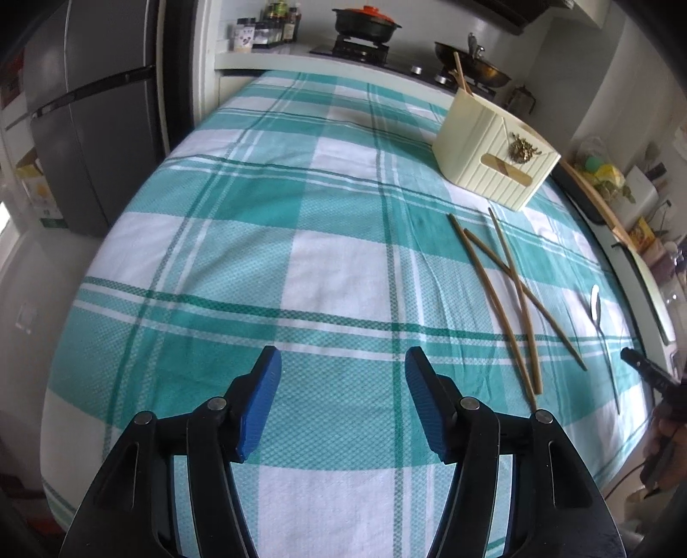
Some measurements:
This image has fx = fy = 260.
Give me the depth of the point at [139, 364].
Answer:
Maybe 0.125 m.
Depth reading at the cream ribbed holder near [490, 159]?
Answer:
0.288 m, roughly.
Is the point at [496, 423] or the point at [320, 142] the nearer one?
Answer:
The closer one is the point at [496, 423].
